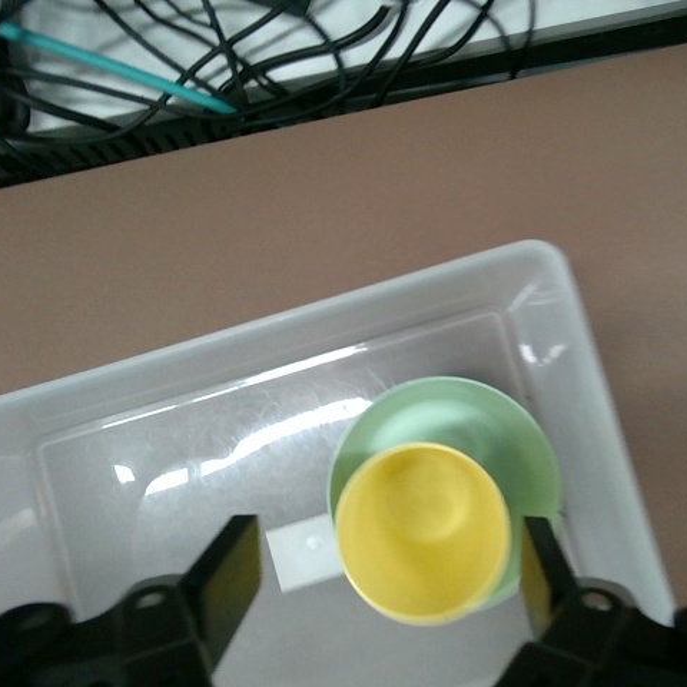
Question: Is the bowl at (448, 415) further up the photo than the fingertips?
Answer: Yes.

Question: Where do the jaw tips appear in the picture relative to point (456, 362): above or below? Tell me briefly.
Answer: In the picture, the jaw tips are below point (456, 362).

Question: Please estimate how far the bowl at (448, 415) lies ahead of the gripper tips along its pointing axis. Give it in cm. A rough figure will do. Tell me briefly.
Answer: Something like 17 cm.

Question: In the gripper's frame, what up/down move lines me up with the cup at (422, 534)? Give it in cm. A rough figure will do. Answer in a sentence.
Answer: Shift 5 cm down.

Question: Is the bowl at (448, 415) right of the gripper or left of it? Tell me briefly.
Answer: Going by the photo, right.

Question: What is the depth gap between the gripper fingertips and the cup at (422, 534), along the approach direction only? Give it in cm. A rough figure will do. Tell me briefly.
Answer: Looks like 13 cm.

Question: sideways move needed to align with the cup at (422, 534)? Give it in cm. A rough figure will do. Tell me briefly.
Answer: 1 cm to the right or so.

